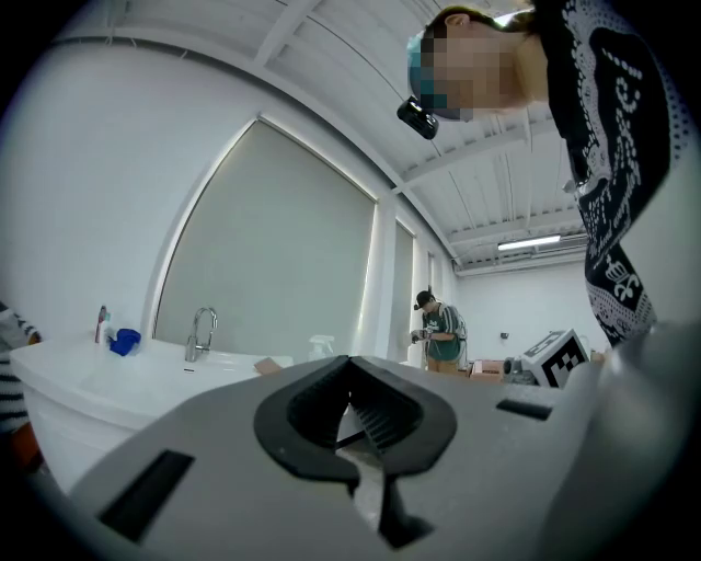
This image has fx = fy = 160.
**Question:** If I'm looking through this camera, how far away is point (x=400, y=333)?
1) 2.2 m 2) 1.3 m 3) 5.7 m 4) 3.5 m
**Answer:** 1

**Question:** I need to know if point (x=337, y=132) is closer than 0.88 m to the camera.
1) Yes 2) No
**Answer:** 2

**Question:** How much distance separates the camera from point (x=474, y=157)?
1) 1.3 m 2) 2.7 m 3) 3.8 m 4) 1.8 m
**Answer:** 1

